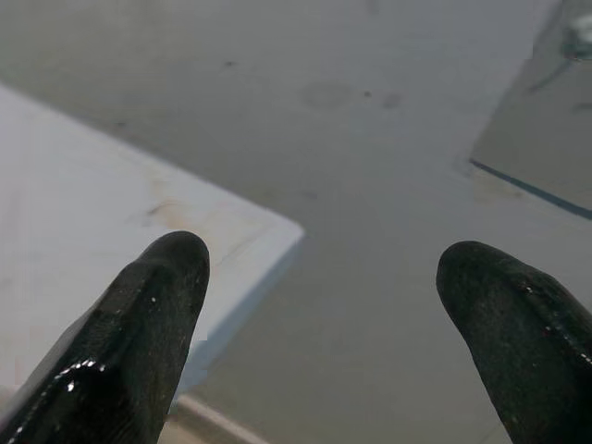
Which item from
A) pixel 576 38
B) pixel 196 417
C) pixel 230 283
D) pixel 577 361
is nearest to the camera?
pixel 577 361

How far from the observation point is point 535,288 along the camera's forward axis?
0.073 metres

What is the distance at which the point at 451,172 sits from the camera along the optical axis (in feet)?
1.970

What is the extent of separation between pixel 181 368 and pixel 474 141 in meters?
0.592

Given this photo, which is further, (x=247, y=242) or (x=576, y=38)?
(x=576, y=38)

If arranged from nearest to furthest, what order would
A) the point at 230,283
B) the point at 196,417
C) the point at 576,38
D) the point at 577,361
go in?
1. the point at 577,361
2. the point at 230,283
3. the point at 576,38
4. the point at 196,417

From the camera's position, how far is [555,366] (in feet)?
0.207

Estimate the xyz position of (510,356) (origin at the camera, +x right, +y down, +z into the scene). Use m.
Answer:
(0.041, 0.027, 0.074)

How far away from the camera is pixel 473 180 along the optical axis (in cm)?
59.4

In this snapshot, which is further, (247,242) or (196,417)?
(196,417)

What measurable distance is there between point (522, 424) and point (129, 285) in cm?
7.9

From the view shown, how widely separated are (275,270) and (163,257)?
0.285 meters

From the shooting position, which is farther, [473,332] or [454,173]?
[454,173]

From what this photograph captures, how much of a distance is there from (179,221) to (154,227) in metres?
0.034

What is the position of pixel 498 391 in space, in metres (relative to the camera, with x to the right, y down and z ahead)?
(0.041, 0.036, 0.078)

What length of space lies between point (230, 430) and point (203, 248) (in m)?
1.002

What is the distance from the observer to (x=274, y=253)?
36.7 cm

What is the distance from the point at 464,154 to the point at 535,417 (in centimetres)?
57.7

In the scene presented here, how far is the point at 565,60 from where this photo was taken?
0.503 metres

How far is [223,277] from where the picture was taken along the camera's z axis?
0.317 metres

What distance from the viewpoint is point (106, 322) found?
2.44 inches

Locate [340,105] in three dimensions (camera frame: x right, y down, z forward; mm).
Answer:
(63, -189, 627)

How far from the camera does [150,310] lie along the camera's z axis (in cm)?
6.6
